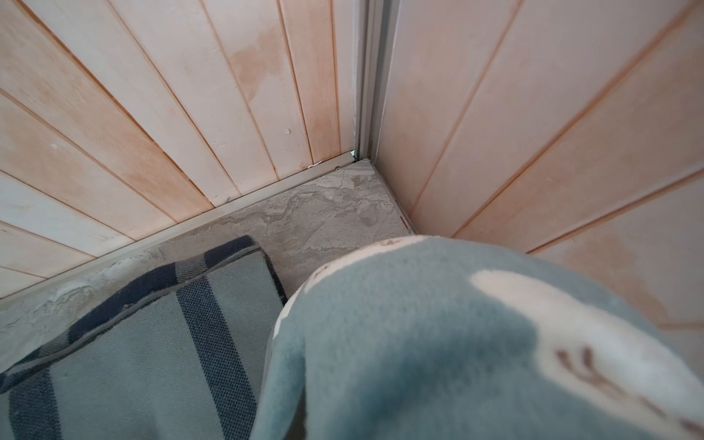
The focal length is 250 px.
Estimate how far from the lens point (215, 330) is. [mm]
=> about 244 millimetres
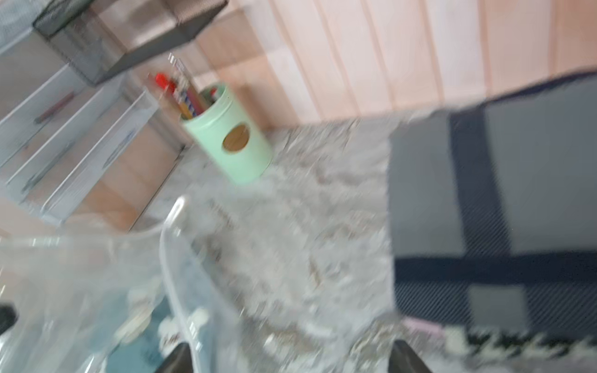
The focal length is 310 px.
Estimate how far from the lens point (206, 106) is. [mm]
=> about 527 millimetres
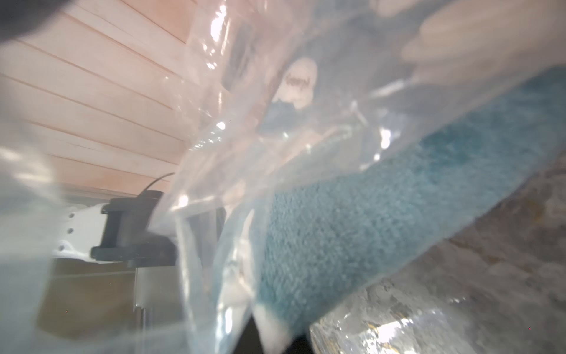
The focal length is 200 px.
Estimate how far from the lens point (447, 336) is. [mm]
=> about 116 millimetres
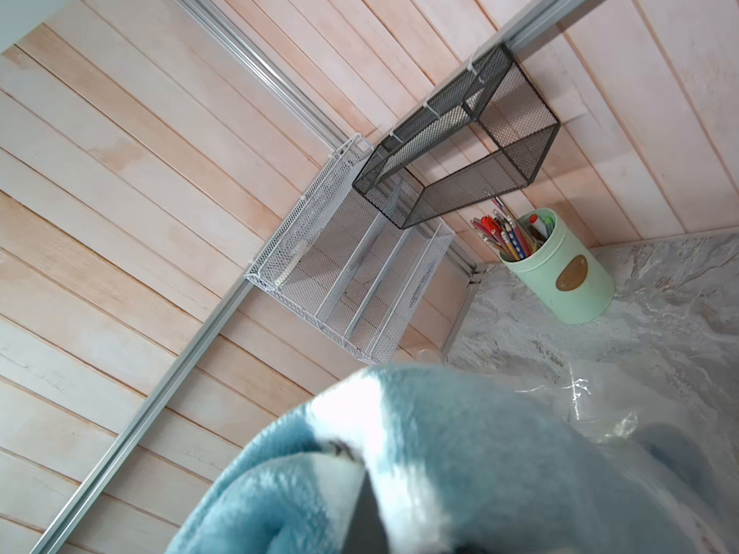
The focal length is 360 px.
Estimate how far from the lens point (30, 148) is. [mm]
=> about 618 millimetres
